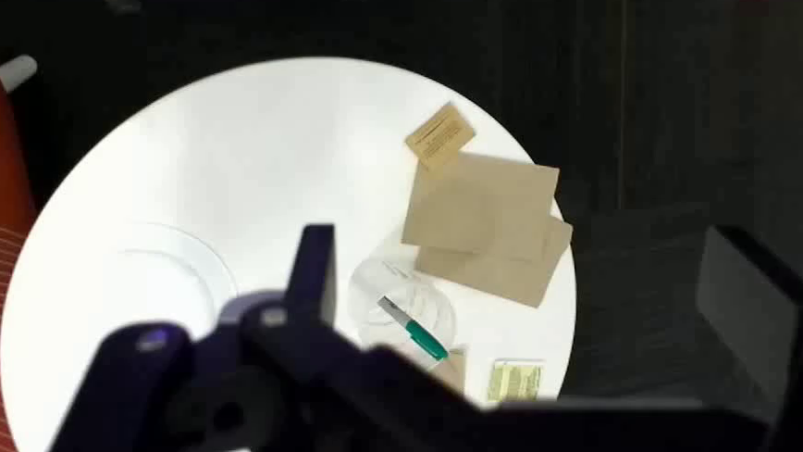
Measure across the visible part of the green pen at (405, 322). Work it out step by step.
Actual span ≈ 9.1 cm
Endpoints: (379, 300), (445, 357)
Span in pixels = √((445 − 379)² + (357 − 300)²) = 87 px
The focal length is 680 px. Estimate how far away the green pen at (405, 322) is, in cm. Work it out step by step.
Depth = focal length × actual span ÷ span in pixels = 680 × 9.1 ÷ 87 = 71.1 cm
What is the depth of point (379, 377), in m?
0.092
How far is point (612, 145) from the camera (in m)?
1.670
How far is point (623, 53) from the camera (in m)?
1.621
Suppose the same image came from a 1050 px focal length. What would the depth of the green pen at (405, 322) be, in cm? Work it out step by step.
Depth = focal length × actual span ÷ span in pixels = 1050 × 9.1 ÷ 87 = 109.8 cm
